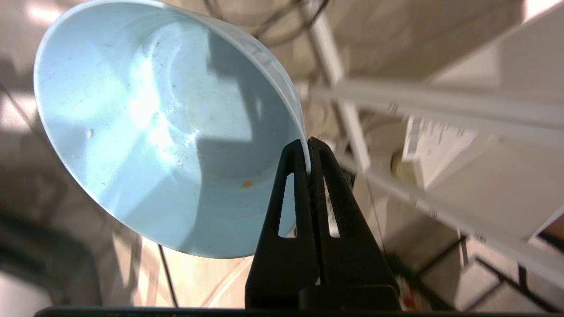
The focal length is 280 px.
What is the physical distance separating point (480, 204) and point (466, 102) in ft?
0.633

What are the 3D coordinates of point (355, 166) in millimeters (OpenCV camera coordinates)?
(158, 13, 617)

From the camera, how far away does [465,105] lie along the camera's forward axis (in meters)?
0.282

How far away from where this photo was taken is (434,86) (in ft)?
1.060

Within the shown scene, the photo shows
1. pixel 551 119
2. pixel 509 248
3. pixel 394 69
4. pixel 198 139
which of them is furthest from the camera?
pixel 394 69

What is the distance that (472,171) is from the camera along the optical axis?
0.453m

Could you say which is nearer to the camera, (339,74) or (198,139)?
(198,139)

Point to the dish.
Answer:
[149, 127]

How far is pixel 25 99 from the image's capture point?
0.470 m

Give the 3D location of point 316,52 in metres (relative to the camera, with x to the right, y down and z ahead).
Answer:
(0.075, -0.246, 0.637)

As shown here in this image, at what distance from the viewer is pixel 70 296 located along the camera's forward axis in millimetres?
459

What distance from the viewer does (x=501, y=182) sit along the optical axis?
417 mm

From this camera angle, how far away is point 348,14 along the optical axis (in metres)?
0.641

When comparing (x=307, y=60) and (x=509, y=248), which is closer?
(x=509, y=248)

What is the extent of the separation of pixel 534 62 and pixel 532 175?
0.554 ft

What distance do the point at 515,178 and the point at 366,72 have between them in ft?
1.345

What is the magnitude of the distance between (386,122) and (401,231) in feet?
1.374

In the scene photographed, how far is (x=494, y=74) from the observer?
43.2 cm
